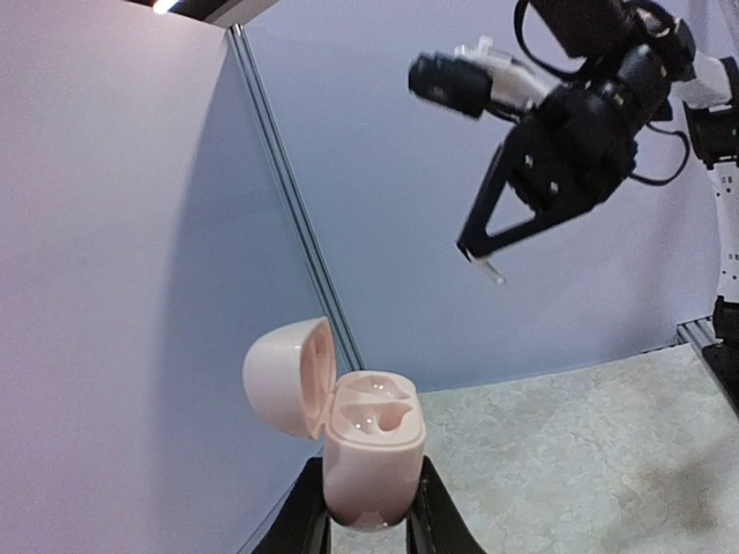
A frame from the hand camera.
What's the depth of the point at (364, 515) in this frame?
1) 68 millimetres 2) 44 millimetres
1
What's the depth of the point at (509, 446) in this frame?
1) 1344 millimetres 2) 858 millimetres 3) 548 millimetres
3
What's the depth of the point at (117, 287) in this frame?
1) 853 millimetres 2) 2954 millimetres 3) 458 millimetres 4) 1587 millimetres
3
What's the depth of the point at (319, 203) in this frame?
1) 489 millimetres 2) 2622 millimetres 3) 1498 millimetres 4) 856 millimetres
4
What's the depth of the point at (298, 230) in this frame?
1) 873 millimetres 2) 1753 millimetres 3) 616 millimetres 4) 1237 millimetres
1
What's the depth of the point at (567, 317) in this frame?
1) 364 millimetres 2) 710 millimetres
2
